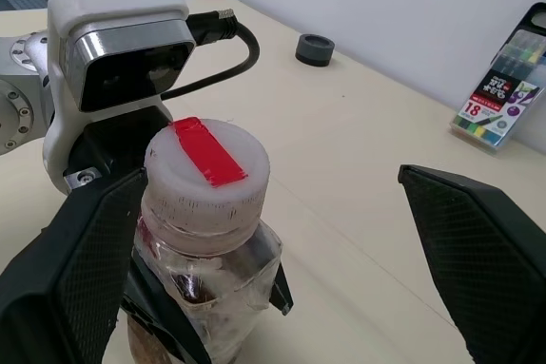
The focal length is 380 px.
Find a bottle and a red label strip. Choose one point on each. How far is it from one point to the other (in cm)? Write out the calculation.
Bottle: pixel (204, 240), depth ~ 11.7 cm
Red label strip: pixel (210, 158), depth ~ 12.2 cm
Gap in the image plane ~ 2.6 cm
Depth gap = 12.2 - 11.7 = 0.5 cm
Straight-line distance = sqrt(gap in the image plane**2 + depth gap**2) = sqrt(2.6**2 + 0.5**2) = 2.6 cm
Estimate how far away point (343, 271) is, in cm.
30.8
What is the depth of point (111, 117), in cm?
17.2
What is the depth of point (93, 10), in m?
0.122
